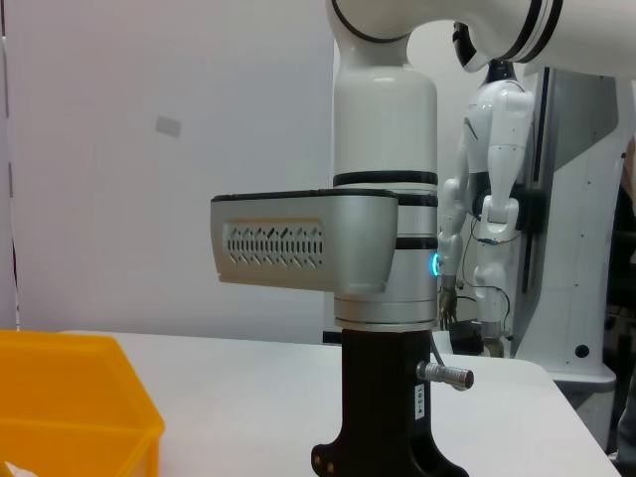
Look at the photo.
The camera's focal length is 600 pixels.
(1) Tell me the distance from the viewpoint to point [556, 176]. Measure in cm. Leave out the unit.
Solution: 184.0
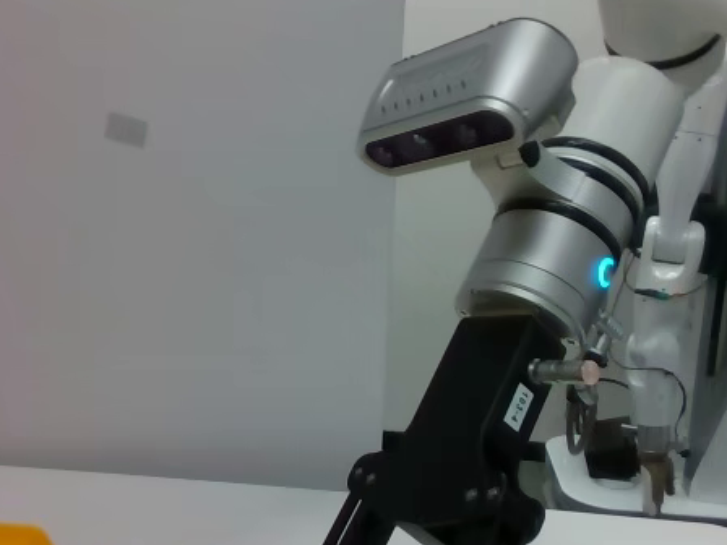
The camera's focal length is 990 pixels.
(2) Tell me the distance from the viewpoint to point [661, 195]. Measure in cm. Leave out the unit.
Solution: 176.5
